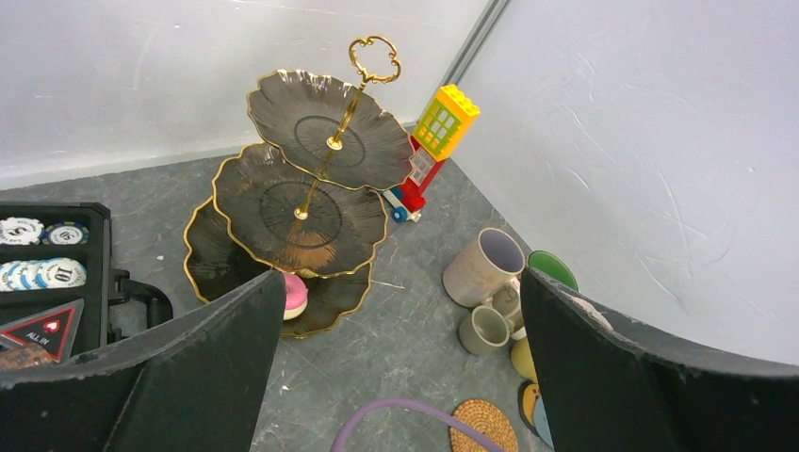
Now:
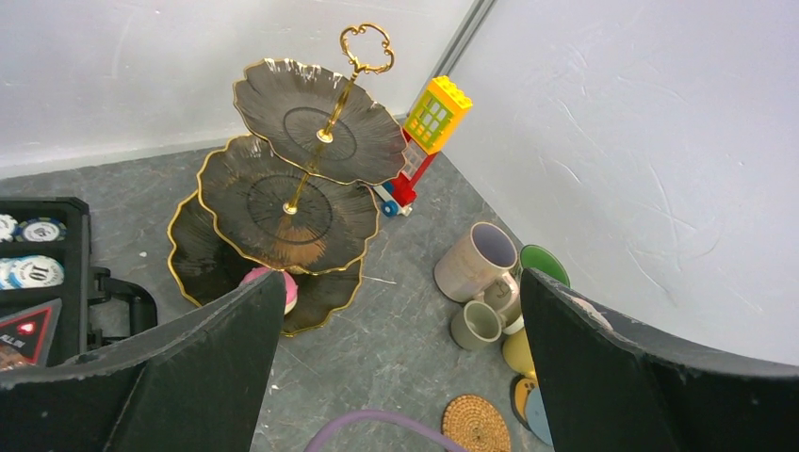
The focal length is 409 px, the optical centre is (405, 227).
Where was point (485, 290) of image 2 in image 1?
[493, 295]
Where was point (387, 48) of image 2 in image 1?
[394, 59]
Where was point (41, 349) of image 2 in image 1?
[65, 347]
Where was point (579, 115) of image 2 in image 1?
[588, 122]
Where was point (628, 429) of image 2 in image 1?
on the gripper
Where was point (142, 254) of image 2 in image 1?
[159, 258]
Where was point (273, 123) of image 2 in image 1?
[285, 131]
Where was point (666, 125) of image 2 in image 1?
[675, 131]
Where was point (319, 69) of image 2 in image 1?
[330, 79]
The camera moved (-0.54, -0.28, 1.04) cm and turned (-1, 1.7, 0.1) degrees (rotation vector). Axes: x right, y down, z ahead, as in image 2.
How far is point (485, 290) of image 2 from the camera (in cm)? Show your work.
Match in image 1: (493, 295)
Lens distortion: small
Without the rotation = (493, 295) rotated by (1, -1.7, -0.1) degrees = (480, 287)
Shift in x = 480 − 485 = -5 px, too small to triangulate
Depth by eye ≈ 64.7 cm
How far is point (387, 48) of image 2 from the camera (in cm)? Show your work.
Match in image 1: (394, 59)
Lens distortion: small
Without the rotation = (394, 59) rotated by (1, -1.7, -0.1) degrees = (381, 50)
Shift in x = 381 − 387 = -6 px, too small to triangulate
Depth by eye ≈ 33.7 cm
